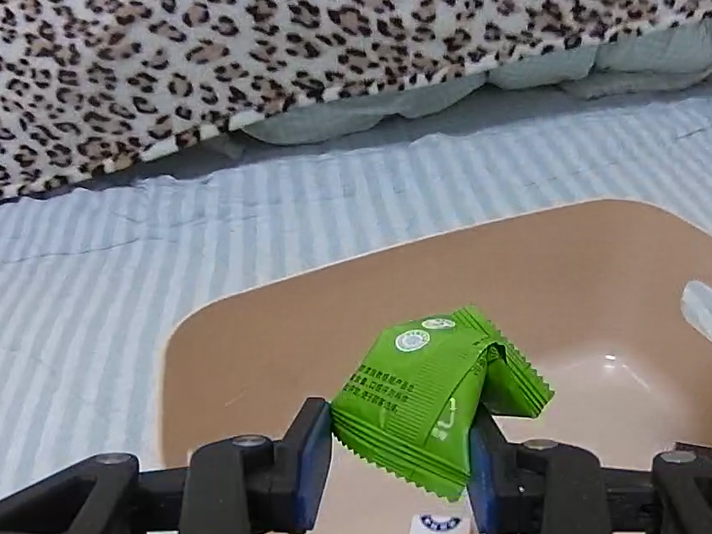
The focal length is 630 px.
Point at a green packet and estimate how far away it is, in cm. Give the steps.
Pixel: (407, 404)
Endpoints: (374, 463), (500, 332)
Apparent span = sqrt((500 - 374)^2 + (463 - 332)^2) = 182 px
True span: about 4.2 cm
Depth = focal length * true span / apparent span = 630 * 4.2 / 182 = 14.5 cm
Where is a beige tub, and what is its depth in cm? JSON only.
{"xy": [586, 286], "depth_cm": 39.0}
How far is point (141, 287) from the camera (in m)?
0.499
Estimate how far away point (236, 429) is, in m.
0.331
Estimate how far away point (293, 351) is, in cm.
33.5
